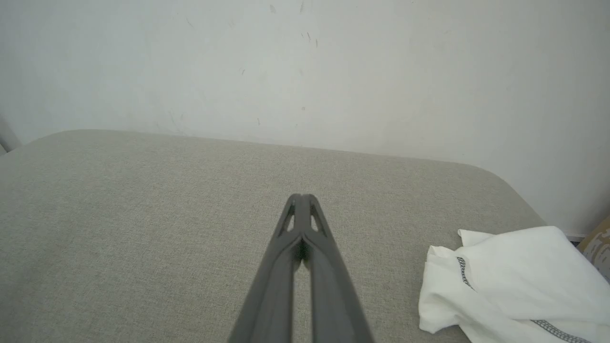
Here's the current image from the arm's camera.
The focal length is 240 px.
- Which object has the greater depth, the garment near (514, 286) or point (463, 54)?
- Point (463, 54), it's more distant.
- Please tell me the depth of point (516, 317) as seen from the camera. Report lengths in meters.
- Its depth is about 0.189 meters.
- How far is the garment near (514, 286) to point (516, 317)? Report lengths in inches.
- approx 1.3 inches
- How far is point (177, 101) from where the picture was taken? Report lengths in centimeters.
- Close to 65.2 centimeters.
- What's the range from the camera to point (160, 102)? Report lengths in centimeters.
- 66.2 centimeters.
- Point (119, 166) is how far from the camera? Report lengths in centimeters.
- Around 40.5 centimeters.
